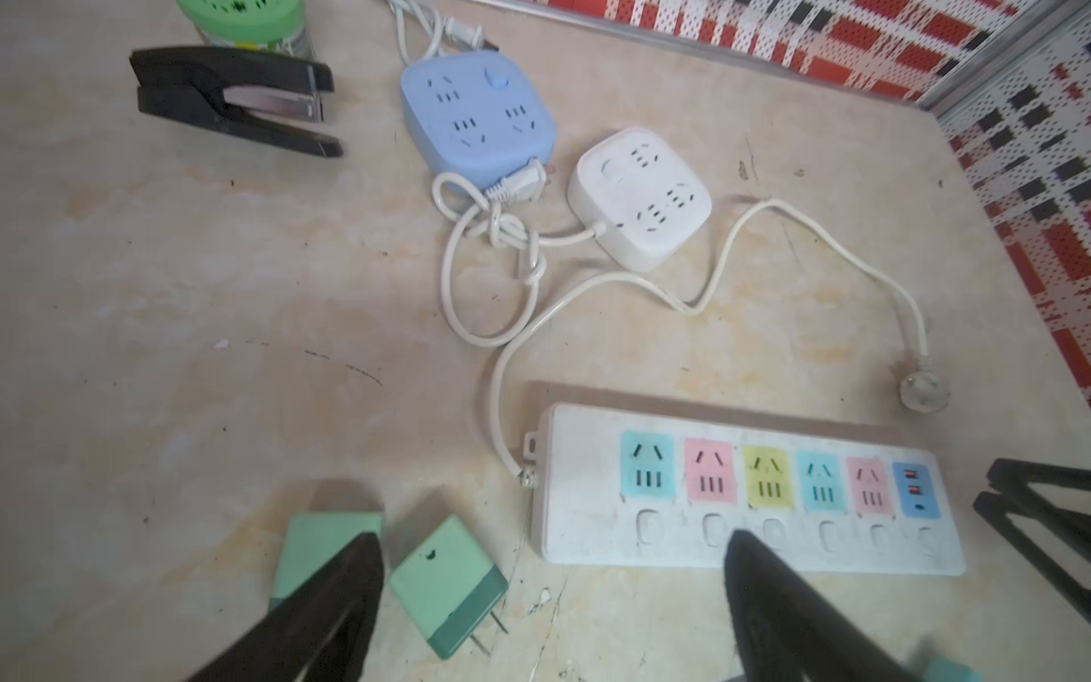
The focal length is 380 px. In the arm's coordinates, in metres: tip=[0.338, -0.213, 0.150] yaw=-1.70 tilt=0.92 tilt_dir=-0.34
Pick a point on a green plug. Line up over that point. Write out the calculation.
Green plug: at (445, 584)
Where the gripper would land: (485, 538)
Gap right in the image: about -0.021 m
Gap up in the image: about -0.018 m
Image right, in the arm's axes = (cos(yaw), sin(yaw)) = (cos(-1.70), sin(-1.70)) = (-0.129, -0.992)
Image up, in the arm's axes = (-sin(yaw), cos(yaw)) = (0.992, -0.129)
Move = gap right * image right + gap up * image up = -0.021 * (-0.129, -0.992) + (-0.018) * (0.992, -0.129) = (-0.015, 0.023) m
Target = tip + move = (0.338, -0.213) + (-0.015, 0.023) = (0.323, -0.190) m
Distance to move = sqrt((-0.015)^2 + 0.023^2) = 0.027 m
Already lined up (within 0.02 m)? 0.027 >= 0.02, so no
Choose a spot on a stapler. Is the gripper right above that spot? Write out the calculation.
Stapler: at (236, 100)
Where the gripper would land: (485, 538)
Gap right in the image: about -0.172 m
Gap up in the image: about 0.230 m
Image right, in the arm's axes = (cos(yaw), sin(yaw)) = (cos(-1.70), sin(-1.70)) = (-0.129, -0.992)
Image up, in the arm's axes = (-sin(yaw), cos(yaw)) = (0.992, -0.129)
Move = gap right * image right + gap up * image up = -0.172 * (-0.129, -0.992) + 0.230 * (0.992, -0.129) = (0.250, 0.141) m
Target = tip + move = (0.338, -0.213) + (0.250, 0.141) = (0.588, -0.072) m
Distance to move = sqrt(0.250^2 + 0.141^2) = 0.287 m
Lined up (within 0.02 m)? 0.287 >= 0.02, so no
